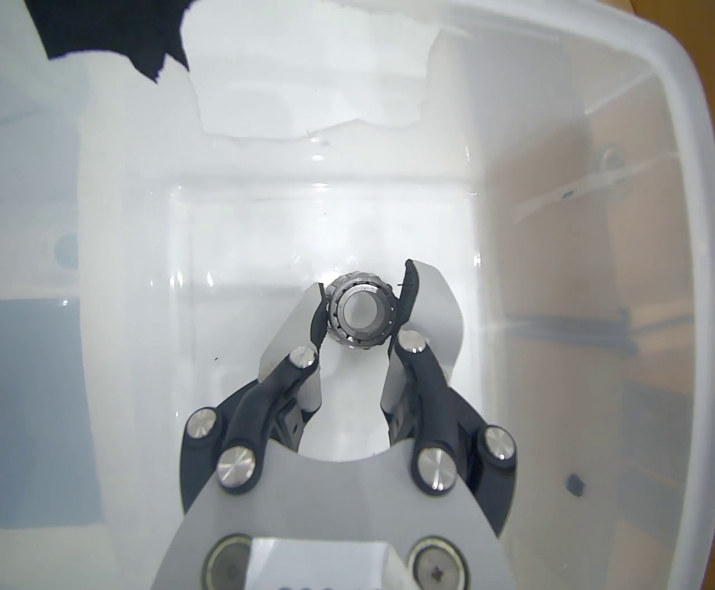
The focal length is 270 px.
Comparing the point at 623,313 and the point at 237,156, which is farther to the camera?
the point at 237,156

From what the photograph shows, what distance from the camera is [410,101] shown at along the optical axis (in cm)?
15.5

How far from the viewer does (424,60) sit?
6.23 inches

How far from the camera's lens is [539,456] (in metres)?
0.124

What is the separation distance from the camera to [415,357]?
79 millimetres

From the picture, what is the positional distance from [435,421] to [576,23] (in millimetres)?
295

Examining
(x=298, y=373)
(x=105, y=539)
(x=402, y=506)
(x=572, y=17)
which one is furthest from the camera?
(x=572, y=17)

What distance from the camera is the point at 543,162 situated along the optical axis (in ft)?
0.371

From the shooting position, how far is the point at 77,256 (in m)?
0.122

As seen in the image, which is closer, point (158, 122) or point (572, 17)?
point (158, 122)

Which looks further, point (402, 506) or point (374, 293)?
point (374, 293)

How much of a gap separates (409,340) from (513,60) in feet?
0.666

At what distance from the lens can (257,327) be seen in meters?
0.136

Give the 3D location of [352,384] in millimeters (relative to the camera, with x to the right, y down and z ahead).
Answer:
(1, 55, 143)

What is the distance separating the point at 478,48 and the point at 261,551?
250 mm

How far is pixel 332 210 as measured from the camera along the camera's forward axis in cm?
14.5

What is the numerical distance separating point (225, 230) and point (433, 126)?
13.3 cm

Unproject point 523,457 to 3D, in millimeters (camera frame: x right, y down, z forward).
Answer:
(92, 94, 133)

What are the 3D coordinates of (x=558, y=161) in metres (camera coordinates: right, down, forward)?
(0.087, -0.050, 0.106)

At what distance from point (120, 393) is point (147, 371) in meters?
0.017

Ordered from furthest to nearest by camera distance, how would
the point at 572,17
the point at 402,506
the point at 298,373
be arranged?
the point at 572,17 > the point at 298,373 > the point at 402,506

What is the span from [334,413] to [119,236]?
0.141 m

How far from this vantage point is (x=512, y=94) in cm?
16.2
